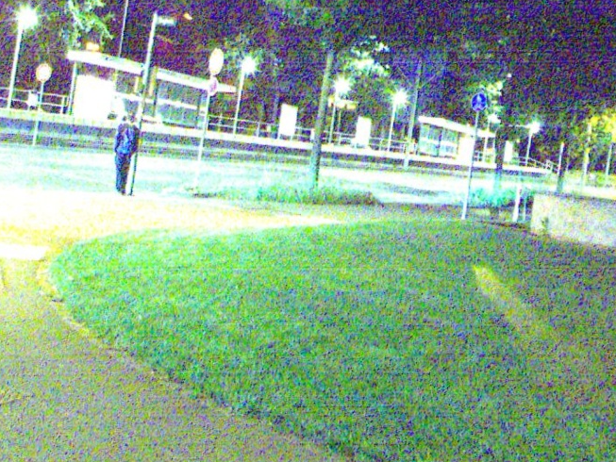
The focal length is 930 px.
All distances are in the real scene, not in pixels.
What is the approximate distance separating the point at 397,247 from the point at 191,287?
195 cm

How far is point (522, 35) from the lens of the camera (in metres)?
35.0

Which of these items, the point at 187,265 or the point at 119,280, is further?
the point at 187,265

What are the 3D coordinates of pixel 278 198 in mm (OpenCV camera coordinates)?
(-716, -780, 22347)

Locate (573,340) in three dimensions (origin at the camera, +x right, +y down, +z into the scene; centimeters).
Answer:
(164, 65, 589)

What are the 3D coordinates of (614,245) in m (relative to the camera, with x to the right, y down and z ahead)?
(2.65, 0.11, 8.12)

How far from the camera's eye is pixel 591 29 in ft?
116

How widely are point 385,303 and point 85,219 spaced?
24.6 ft

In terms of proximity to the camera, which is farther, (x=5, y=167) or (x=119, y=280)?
(x=5, y=167)

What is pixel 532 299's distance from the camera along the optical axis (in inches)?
258

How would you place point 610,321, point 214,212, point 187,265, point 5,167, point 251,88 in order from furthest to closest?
1. point 251,88
2. point 5,167
3. point 214,212
4. point 187,265
5. point 610,321

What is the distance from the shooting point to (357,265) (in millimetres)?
7638

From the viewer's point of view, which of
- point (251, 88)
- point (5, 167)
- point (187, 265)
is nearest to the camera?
point (187, 265)

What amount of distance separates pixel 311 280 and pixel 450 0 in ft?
59.7

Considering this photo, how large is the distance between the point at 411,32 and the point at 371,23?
6.59ft

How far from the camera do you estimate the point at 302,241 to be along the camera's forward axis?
30.0 ft

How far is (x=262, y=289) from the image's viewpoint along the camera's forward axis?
7.08 meters

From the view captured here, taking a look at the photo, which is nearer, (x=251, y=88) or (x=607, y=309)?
(x=607, y=309)

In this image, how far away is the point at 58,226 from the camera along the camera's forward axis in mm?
11767

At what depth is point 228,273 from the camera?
7.72 meters

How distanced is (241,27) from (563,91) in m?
39.3

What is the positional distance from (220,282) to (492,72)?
32152 mm

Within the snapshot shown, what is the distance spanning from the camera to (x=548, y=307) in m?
6.43
